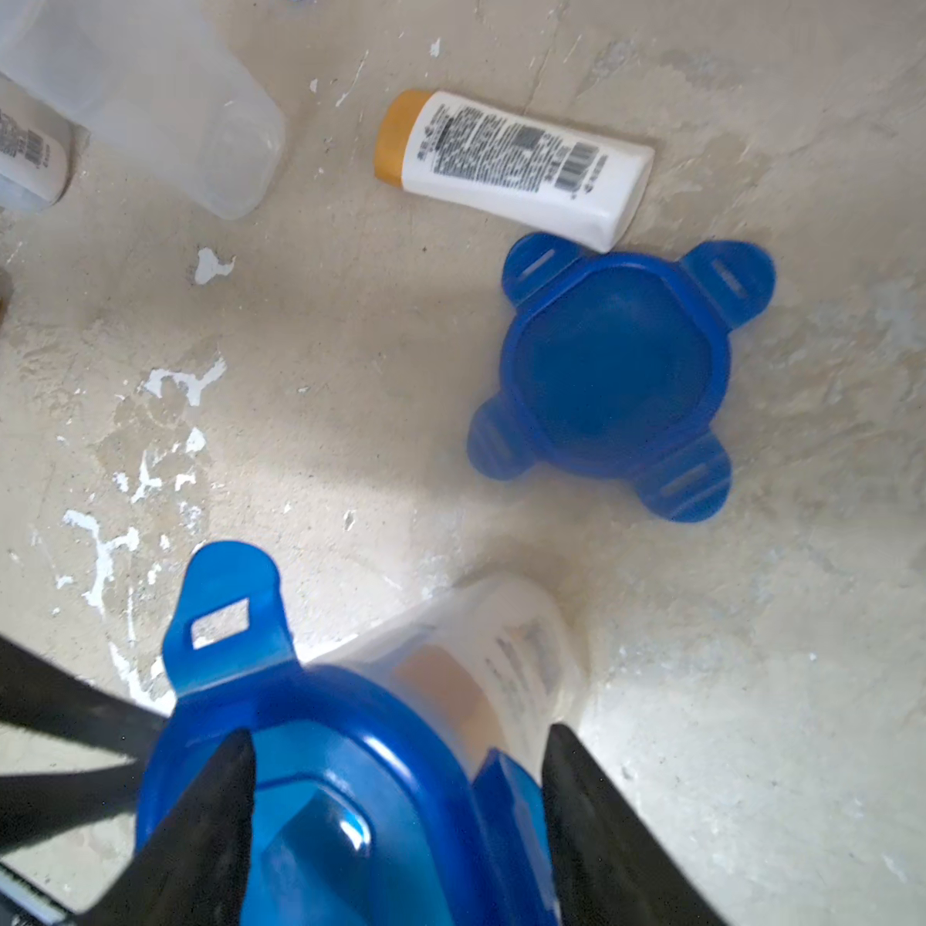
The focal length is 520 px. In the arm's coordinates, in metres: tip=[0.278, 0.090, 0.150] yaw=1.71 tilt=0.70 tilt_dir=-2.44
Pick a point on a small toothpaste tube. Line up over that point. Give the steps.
Small toothpaste tube: pixel (555, 178)
Going straight down, the gripper lands at: (397, 758)
Error right in the picture ≈ 0.018 m
Error up in the picture ≈ 0.167 m
Picture right, in the arm's axes = (cos(yaw), sin(yaw)) = (cos(1.71), sin(1.71)) = (-0.139, 0.990)
Picture up, in the arm's axes = (-sin(yaw), cos(yaw)) = (-0.990, -0.139)
Move = error right * picture right + error up * picture up = 0.018 * (-0.139, 0.990) + 0.167 * (-0.990, -0.139) = (-0.168, -0.005) m
Goal = tip + move = (0.278, 0.090) + (-0.168, -0.005) = (0.110, 0.085) m
Length of the move = sqrt((-0.168)^2 + (-0.005)^2) = 0.168 m
Lined up already (within 0.02 m)? 0.168 >= 0.02, so no
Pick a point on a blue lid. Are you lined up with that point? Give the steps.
Blue lid: pixel (616, 358)
Going straight down, the gripper lands at: (397, 758)
Error right in the picture ≈ 0.038 m
Error up in the picture ≈ 0.103 m
Picture right, in the arm's axes = (cos(yaw), sin(yaw)) = (cos(1.71), sin(1.71)) = (-0.139, 0.990)
Picture up, in the arm's axes = (-sin(yaw), cos(yaw)) = (-0.990, -0.139)
Move = error right * picture right + error up * picture up = 0.038 * (-0.139, 0.990) + 0.103 * (-0.990, -0.139) = (-0.107, 0.023) m
Goal = tip + move = (0.278, 0.090) + (-0.107, 0.023) = (0.171, 0.113) m
Length of the move = sqrt((-0.107)^2 + 0.023^2) = 0.109 m
Lined up (within 0.02 m)? 0.109 >= 0.02, so no
